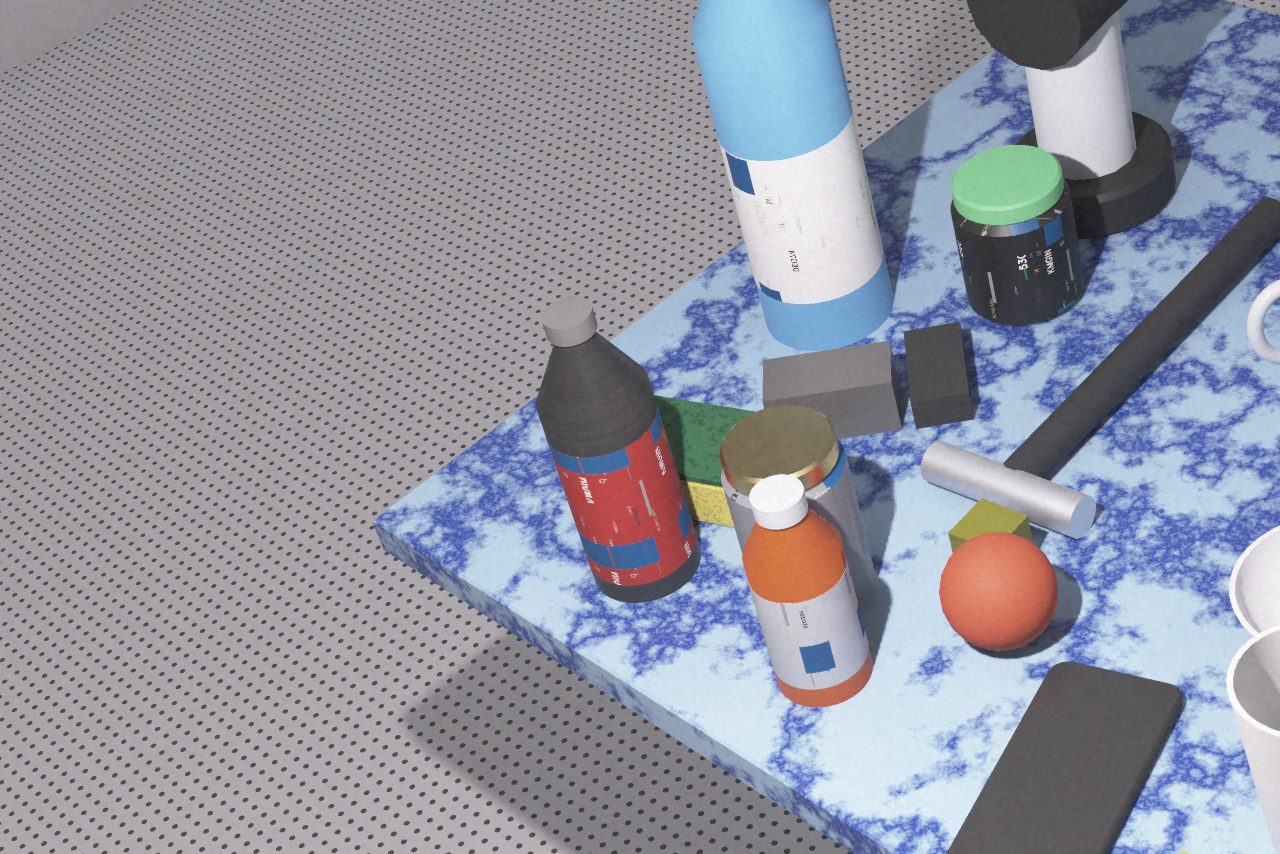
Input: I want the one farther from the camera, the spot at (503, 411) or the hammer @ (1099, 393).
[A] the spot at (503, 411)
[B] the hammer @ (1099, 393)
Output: [A] the spot at (503, 411)
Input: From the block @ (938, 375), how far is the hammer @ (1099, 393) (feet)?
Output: 0.3 feet
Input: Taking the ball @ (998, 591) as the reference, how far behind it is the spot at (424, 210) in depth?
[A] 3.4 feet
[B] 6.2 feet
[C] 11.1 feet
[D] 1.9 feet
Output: [B] 6.2 feet
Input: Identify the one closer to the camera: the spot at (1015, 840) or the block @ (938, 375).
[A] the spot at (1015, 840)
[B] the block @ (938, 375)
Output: [A] the spot at (1015, 840)
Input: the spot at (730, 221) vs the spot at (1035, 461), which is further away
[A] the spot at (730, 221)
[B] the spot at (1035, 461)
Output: [A] the spot at (730, 221)
